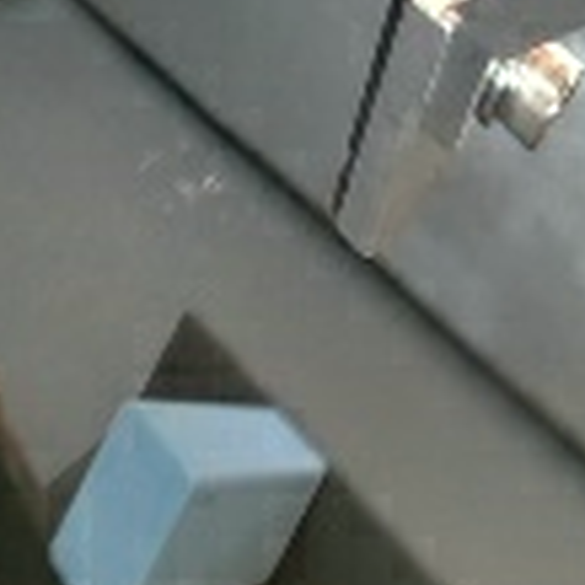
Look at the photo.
A string stretched from the surface at 442,297 to the surface at 566,233 would measure 5.7 cm.
In this photo, of the surface at 67,217 and the surface at 346,555, the one closer to the camera is the surface at 346,555.
The surface at 501,410 has a depth from the camera of 40.6 cm.
The camera is separated from the surface at 442,297 by 41.7 cm.
From the viewpoint of this photo, the surface at 260,228 is 43.6 cm away.
